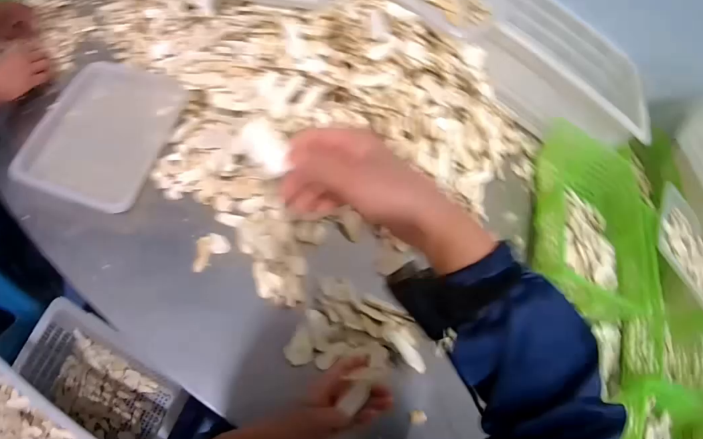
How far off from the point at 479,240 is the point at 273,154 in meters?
0.162

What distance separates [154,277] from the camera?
460 mm

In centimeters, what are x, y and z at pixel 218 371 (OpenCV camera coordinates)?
(-14.7, 17.6, 42.8)

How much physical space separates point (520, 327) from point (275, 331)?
0.297 m

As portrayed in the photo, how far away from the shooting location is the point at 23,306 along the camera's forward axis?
86.9 centimetres

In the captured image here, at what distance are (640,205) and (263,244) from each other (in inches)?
26.40

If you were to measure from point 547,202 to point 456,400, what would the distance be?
362mm

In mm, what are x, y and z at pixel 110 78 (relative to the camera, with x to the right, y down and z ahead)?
(-396, -232, 565)

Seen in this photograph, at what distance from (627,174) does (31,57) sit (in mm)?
1132

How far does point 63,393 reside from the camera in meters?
0.804

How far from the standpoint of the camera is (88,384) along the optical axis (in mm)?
845

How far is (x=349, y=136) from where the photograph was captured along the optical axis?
300mm

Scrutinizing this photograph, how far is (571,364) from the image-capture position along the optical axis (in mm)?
270

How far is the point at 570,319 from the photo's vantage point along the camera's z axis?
279 millimetres

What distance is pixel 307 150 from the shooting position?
0.999 feet

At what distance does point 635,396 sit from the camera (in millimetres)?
480

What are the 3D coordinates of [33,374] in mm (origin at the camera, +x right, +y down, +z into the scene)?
(-784, 413, 748)
